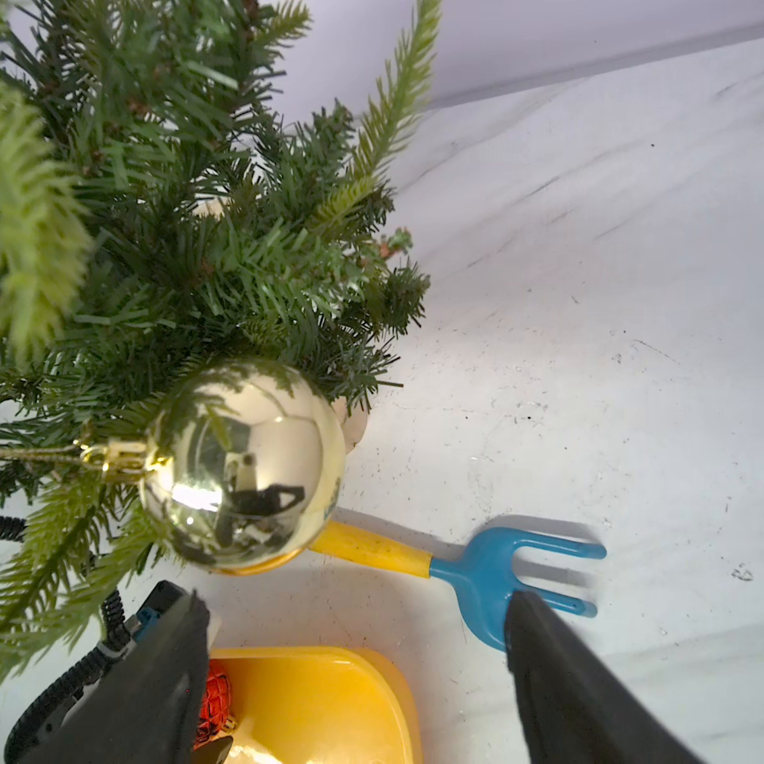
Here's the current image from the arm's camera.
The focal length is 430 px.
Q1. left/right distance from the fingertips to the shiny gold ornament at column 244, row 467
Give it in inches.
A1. 1.1 inches to the left or so.

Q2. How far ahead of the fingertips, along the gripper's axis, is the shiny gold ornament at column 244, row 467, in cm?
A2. 2.7 centimeters along the approach axis.

